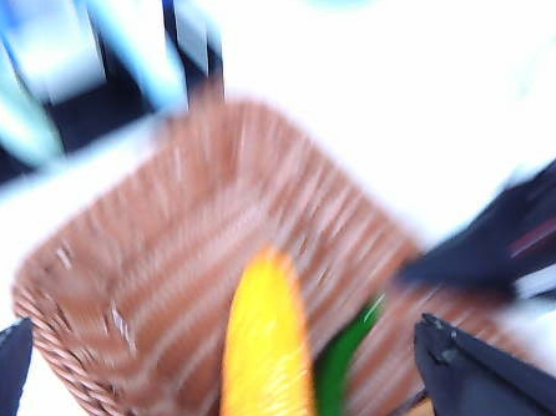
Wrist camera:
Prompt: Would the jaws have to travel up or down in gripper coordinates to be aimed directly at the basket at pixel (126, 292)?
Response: down

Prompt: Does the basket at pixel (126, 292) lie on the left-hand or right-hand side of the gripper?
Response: left

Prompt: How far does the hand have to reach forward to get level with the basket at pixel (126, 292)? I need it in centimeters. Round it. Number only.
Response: 25

